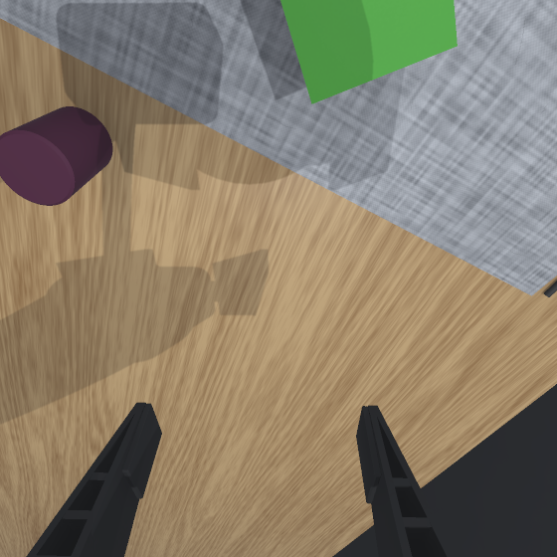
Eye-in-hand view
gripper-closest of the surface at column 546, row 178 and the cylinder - the cylinder
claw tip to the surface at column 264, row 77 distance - 15.6 cm
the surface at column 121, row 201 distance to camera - 22.1 cm
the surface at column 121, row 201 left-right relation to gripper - left
